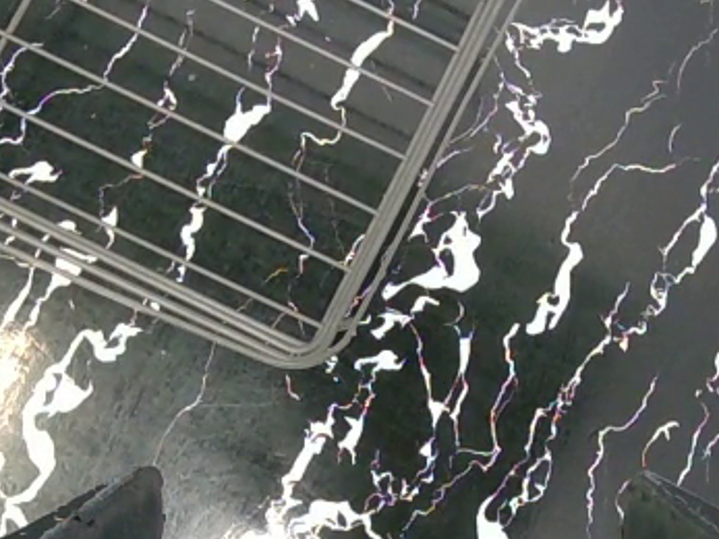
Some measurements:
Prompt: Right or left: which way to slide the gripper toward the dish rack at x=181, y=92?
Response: left

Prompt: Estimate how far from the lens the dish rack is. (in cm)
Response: 39.9

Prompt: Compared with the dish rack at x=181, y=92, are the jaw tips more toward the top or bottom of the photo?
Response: bottom

